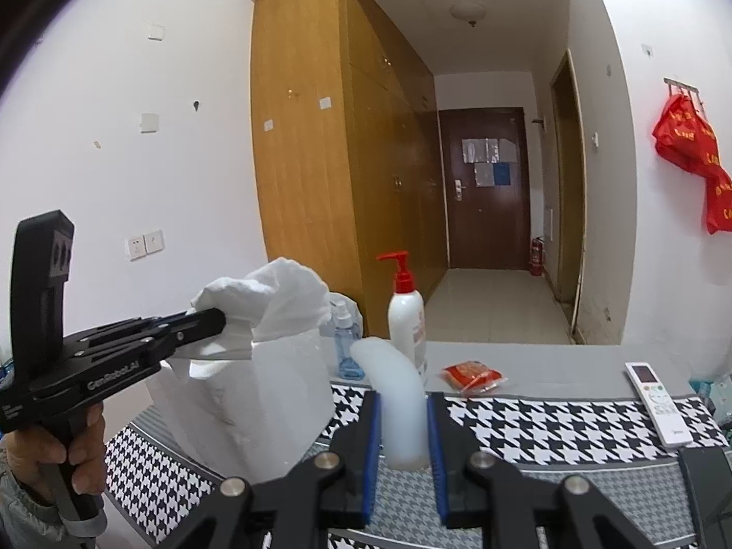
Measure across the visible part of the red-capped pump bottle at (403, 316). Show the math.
True size: about 5.0 cm
Opposite edges: (387, 319), (424, 314)
Size in the image = sqrt((424 - 387)^2 + (319 - 314)^2) = 37 px
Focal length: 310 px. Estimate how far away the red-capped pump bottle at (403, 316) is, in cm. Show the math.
Depth = focal length * true size / size in the image = 310 * 5.0 / 37 = 41.9 cm
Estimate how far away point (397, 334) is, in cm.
40.7
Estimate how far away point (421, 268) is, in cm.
267.7
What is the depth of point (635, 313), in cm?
109.7
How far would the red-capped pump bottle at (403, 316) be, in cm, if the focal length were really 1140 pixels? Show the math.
Depth = focal length * true size / size in the image = 1140 * 5.0 / 37 = 154.1 cm
